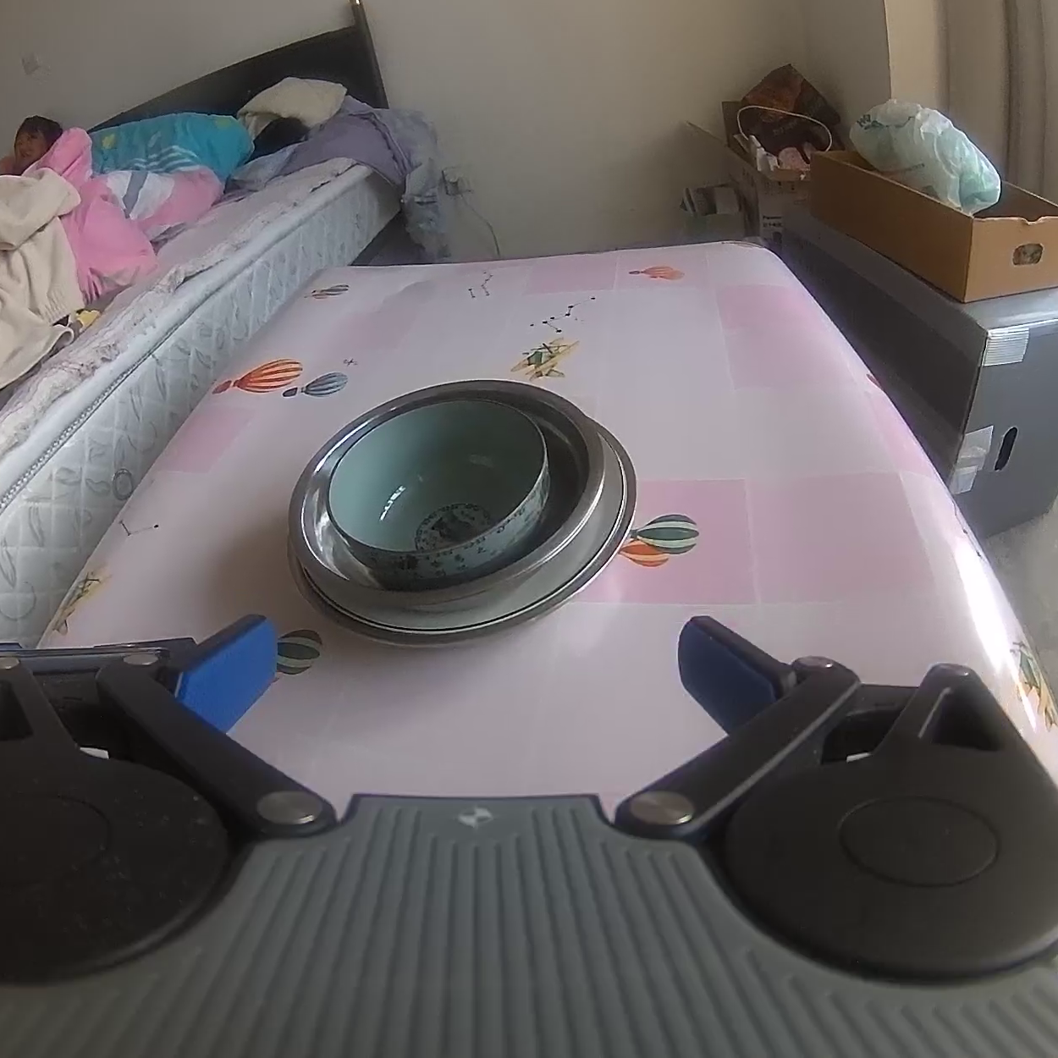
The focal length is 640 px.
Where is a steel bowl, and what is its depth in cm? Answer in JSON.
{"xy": [573, 466], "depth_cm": 32.3}
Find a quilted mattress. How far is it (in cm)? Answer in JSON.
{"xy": [129, 399], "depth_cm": 80.4}
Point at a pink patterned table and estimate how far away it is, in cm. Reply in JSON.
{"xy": [763, 432], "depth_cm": 39.8}
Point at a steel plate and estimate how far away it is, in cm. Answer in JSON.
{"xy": [594, 568], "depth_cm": 29.1}
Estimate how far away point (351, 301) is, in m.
0.72
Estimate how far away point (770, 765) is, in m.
0.06
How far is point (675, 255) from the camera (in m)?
0.67
